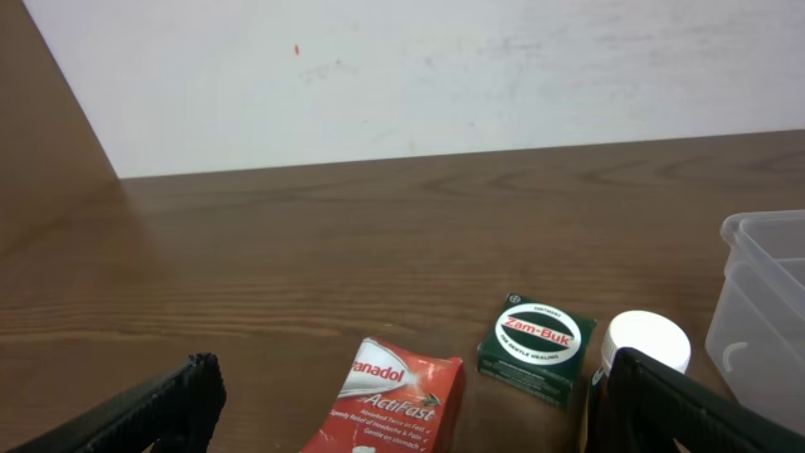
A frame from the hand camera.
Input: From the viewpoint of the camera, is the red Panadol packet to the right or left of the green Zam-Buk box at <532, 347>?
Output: Left
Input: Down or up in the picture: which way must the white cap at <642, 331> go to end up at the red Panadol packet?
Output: Down
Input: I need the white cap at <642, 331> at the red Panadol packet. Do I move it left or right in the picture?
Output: Left
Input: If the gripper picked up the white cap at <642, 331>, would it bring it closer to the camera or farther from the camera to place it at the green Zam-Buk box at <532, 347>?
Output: Farther
